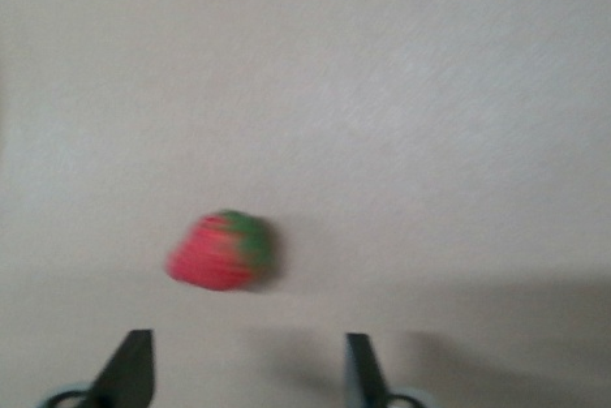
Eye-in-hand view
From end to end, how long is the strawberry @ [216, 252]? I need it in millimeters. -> Roughly 46 millimeters at its longest.
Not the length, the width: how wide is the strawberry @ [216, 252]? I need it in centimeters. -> roughly 3 centimeters
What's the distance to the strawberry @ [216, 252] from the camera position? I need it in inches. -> Approximately 8 inches.
